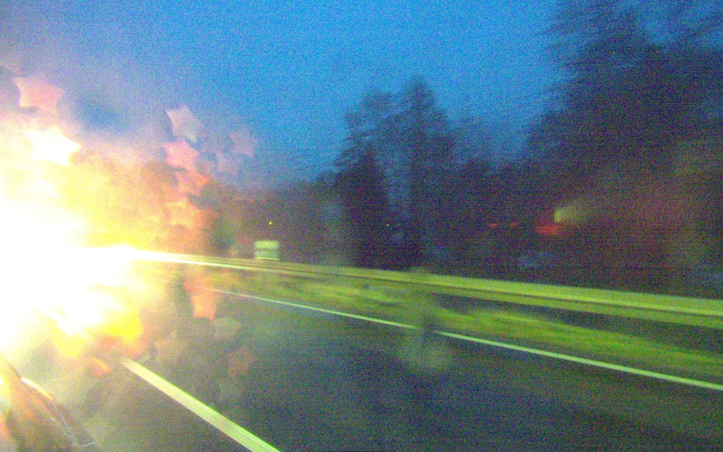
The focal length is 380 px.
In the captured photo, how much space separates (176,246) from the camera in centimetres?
4757

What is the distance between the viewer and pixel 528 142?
136 feet

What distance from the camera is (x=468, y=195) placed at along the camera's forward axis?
29068 millimetres

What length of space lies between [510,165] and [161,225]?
41.7 meters

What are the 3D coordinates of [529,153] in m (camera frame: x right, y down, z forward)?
(19.36, -7.70, 41.85)

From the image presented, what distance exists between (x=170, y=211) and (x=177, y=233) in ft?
20.7

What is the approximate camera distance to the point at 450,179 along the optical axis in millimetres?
33319

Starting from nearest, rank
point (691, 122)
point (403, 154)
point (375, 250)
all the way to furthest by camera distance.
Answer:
point (691, 122) < point (403, 154) < point (375, 250)

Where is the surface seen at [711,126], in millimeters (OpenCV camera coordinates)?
(22006, -5895, 23223)

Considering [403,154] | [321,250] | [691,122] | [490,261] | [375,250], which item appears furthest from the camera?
[321,250]

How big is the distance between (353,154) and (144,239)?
33.1m

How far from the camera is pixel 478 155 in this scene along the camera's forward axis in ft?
94.7

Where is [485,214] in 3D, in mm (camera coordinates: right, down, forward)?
(10676, -788, 30803)

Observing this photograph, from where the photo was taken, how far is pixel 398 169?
162 feet

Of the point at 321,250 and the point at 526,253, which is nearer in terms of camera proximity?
the point at 526,253

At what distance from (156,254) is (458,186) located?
21.9 m

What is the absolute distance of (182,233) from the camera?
176 feet

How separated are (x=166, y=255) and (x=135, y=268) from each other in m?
3.49

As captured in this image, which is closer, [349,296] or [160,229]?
[349,296]

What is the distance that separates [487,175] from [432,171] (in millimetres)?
12501

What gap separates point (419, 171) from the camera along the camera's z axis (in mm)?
47240

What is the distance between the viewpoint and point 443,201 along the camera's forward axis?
104ft

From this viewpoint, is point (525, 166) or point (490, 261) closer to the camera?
point (490, 261)
